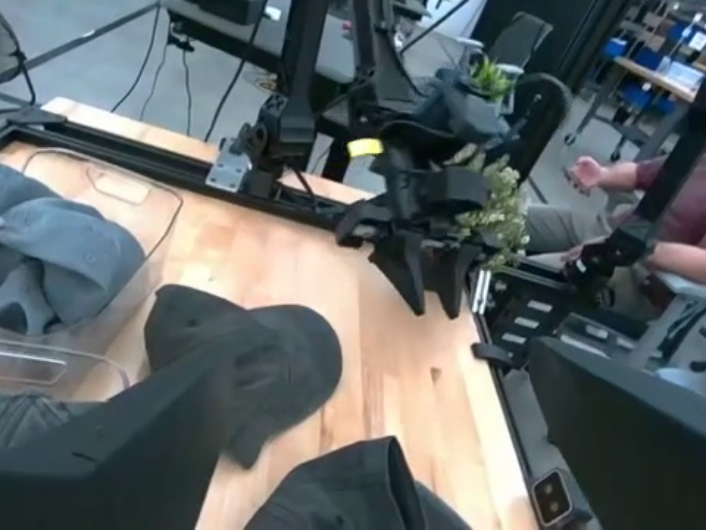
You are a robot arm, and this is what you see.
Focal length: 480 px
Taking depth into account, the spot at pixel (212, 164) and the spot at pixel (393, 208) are 17 in apart.
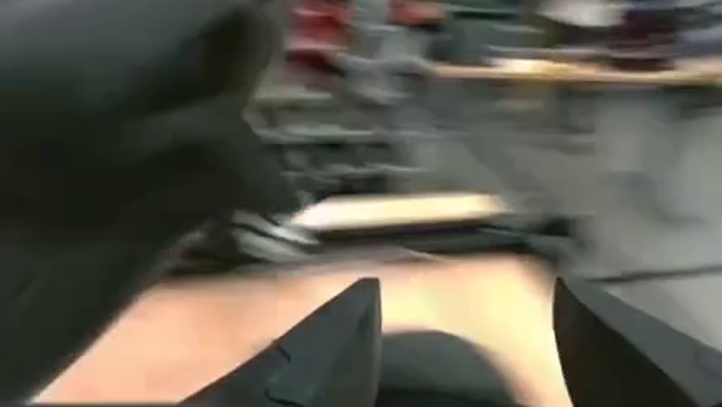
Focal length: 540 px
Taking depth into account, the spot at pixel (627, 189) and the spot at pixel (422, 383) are 127 in apart.
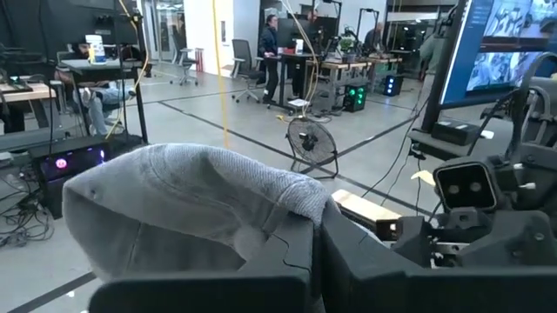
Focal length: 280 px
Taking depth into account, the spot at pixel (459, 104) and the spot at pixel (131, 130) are 131 in apart.
